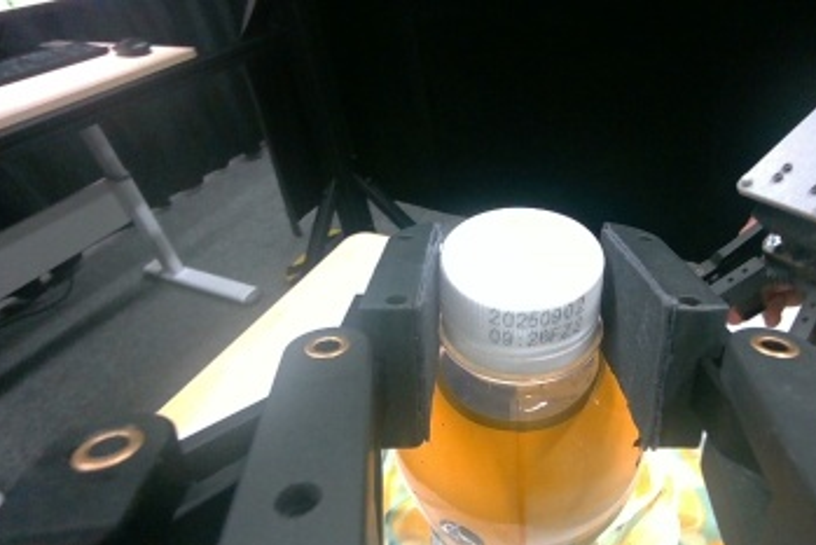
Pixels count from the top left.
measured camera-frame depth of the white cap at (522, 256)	10.4 cm
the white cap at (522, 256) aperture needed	3.1 cm
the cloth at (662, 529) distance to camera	25.4 cm
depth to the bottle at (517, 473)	10.8 cm
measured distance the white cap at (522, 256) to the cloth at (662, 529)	21.5 cm
